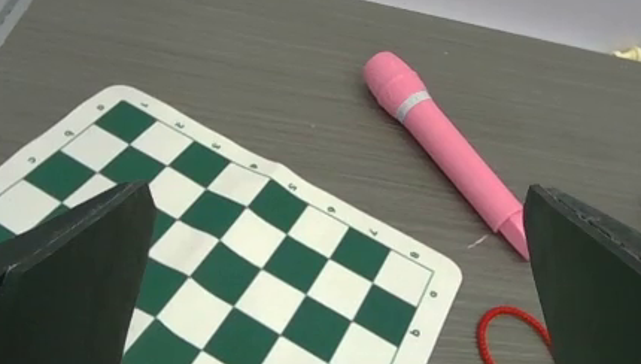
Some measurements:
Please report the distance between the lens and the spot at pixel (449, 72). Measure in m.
0.684
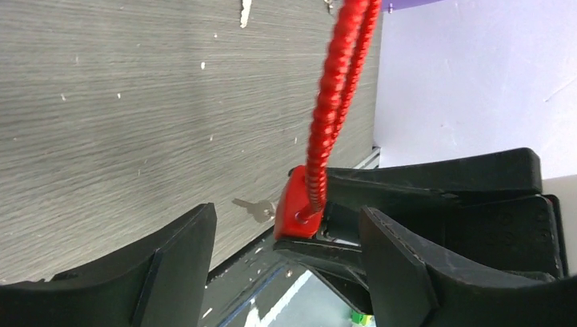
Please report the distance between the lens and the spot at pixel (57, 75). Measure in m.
0.190
